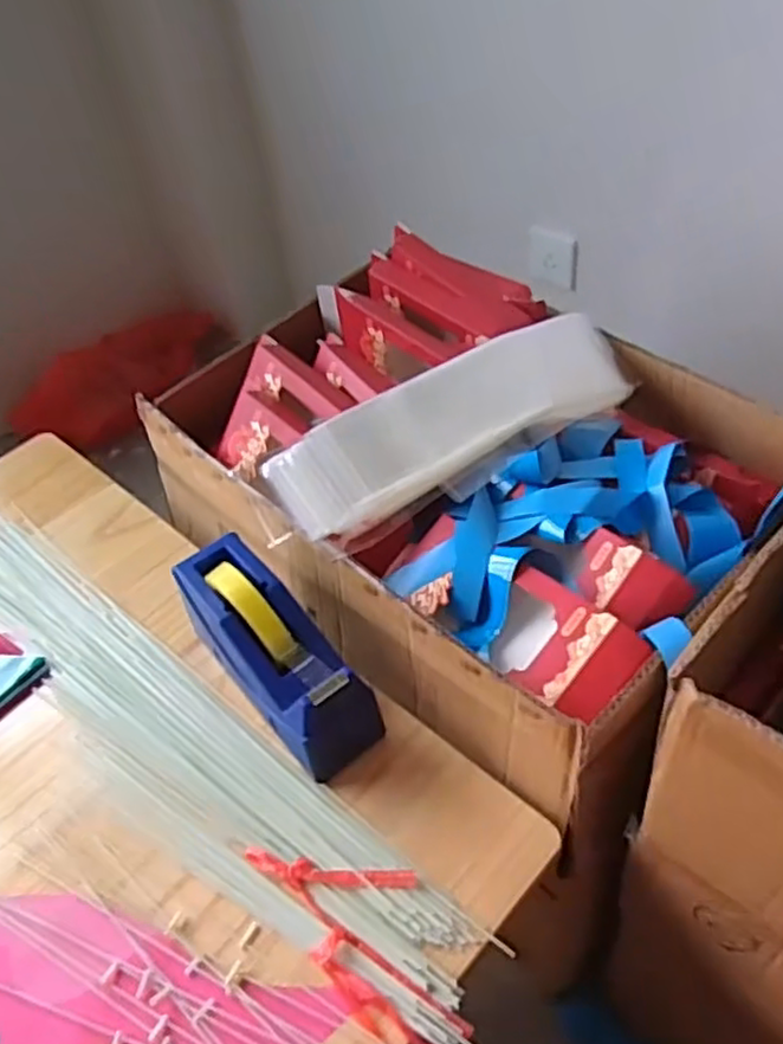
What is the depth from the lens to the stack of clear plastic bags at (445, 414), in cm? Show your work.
Edge pixels: (280, 509), (610, 346)
Actual span across the view ≈ 32.9 cm
Span in the image = √((610 − 280)² + (509 − 346)²) = 368 px
Focal length ≈ 810 px
Distance from the camera = focal length × actual span / span in the image = 810 × 32.9 / 368 = 72.4 cm
